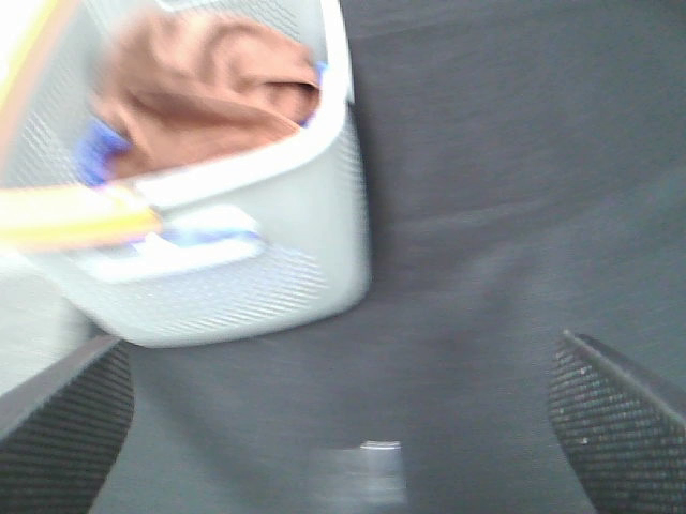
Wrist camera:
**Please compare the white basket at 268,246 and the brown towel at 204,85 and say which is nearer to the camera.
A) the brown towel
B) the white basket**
B)

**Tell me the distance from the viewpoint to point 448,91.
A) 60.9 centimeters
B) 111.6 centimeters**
A)

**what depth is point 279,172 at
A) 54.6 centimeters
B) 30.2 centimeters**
B)

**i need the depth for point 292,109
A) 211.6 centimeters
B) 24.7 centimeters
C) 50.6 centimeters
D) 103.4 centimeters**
C)

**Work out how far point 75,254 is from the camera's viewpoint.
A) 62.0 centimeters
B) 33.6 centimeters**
B)

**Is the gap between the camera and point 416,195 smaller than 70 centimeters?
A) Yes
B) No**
A)

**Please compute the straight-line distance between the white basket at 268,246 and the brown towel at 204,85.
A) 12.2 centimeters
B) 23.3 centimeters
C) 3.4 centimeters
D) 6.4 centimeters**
B)

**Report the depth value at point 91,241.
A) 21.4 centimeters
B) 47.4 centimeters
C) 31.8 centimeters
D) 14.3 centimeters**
C)

